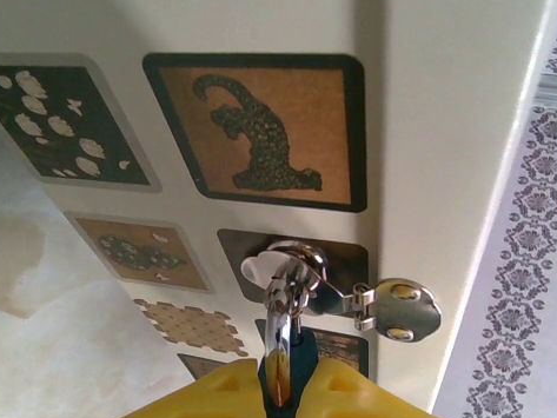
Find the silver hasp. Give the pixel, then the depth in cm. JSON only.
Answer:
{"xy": [402, 306], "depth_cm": 8.2}

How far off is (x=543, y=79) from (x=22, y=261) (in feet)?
2.59

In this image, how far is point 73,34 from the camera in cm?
6.1

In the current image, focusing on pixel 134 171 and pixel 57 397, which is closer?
pixel 134 171

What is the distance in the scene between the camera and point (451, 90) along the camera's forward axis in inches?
2.03

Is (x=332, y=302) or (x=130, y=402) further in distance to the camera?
(x=130, y=402)

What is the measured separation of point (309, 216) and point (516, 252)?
0.70m

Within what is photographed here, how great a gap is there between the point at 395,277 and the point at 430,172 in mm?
25

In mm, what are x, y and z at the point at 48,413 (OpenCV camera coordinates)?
(-72, 65, 143)

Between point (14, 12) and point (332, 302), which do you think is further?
point (332, 302)

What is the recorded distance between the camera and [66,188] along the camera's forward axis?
0.09m

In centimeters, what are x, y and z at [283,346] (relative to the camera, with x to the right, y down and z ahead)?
(0.1, 2.3, 7.8)

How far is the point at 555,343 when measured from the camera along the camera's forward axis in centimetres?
63.1

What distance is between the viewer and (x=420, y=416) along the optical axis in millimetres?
69

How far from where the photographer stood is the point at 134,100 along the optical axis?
0.07 metres

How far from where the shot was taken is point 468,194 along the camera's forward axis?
0.202 ft

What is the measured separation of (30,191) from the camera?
120mm

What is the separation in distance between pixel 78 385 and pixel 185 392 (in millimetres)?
95
